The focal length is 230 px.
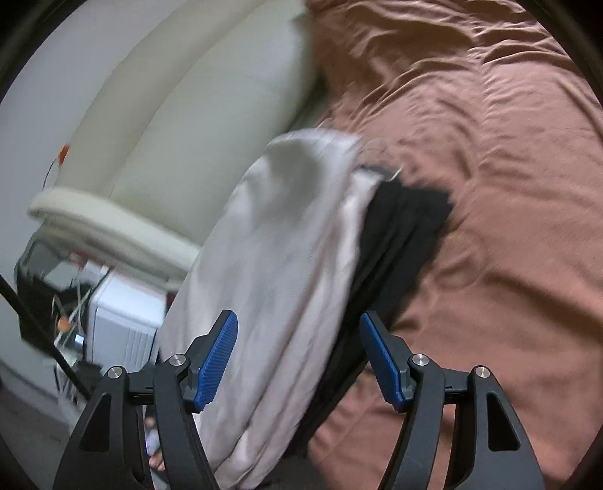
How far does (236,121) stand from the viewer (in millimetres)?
553

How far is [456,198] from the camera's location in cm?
19.0

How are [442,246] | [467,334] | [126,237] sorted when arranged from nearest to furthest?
[467,334]
[442,246]
[126,237]

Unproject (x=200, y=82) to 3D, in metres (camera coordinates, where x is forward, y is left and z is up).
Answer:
(0.503, 0.277, 0.484)

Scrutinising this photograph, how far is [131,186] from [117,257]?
0.196m

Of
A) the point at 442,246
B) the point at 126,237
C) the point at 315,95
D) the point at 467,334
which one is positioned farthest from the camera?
the point at 315,95

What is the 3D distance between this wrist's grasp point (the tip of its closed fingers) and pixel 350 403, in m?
0.126

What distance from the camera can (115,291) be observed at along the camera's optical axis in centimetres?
41.3

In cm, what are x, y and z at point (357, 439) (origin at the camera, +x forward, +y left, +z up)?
(15.7, -5.4, -16.7)

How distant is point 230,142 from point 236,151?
0.031 m

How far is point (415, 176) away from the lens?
0.795 ft

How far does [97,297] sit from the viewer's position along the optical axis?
13.93 inches

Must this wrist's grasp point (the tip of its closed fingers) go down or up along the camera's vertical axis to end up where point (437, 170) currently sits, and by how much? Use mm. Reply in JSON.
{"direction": "up", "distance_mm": 128}

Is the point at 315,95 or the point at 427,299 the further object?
the point at 315,95

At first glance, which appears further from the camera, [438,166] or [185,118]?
[185,118]

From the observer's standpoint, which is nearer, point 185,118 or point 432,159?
point 432,159

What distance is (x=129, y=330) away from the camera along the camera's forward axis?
38.5cm

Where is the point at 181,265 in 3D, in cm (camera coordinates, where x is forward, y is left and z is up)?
(55.2, 29.5, -3.4)

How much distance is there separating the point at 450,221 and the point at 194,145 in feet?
1.953

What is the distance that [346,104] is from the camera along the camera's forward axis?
42.3cm

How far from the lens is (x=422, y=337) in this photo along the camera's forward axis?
0.544 feet

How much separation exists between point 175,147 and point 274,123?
0.284 m

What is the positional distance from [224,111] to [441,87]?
1.718 ft

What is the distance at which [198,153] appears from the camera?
0.544m

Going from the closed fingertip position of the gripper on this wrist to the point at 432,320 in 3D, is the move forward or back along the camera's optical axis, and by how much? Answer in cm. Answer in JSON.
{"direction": "forward", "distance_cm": 3.7}

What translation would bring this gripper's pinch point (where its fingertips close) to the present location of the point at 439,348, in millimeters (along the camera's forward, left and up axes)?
(21, -110, -39)

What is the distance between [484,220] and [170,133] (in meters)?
0.681
